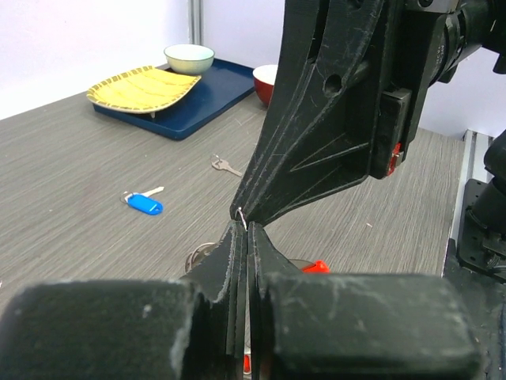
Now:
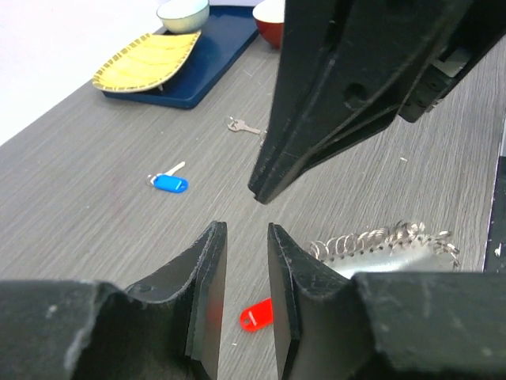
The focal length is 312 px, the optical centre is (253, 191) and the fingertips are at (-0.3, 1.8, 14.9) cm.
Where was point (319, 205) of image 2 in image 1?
[289, 252]
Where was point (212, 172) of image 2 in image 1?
[189, 202]
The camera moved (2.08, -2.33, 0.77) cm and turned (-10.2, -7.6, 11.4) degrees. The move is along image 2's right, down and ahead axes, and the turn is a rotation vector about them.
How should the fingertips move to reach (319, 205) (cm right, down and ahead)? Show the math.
Match in image 1: (289, 252)
Lens distortion: small
Corrected for the turn = (289, 252) rotated by (10.2, 7.6, -11.4) degrees = (337, 184)
Disparity in y = 184 − 205 = -21 px
Pixels from centre = 184 − 191 = -7 px
Depth = (focal length × move down − pixels from centre × move ahead) / disparity = (312 × (-2.33) − (-7) × 0.77) / (-21) = (-726.96 − (-5.39)) / (-21) = -721.57 / (-21) = 34.4 cm
Right of the camera = (x − centre x) × depth / focal length = (319 − 253) × 34.4 / 312 = 7.3 cm
Down from the camera = (y − centre y) × depth / focal length = (205 − 191) × 34.4 / 312 = 1.5 cm
Offset = (right, down, depth) − fingertips = (7.3, 1.5, 34.4) − (-0.3, 1.8, 14.9) = (7.6, -0.3, 19.5) cm
Would the fingertips close on that exact spot? no
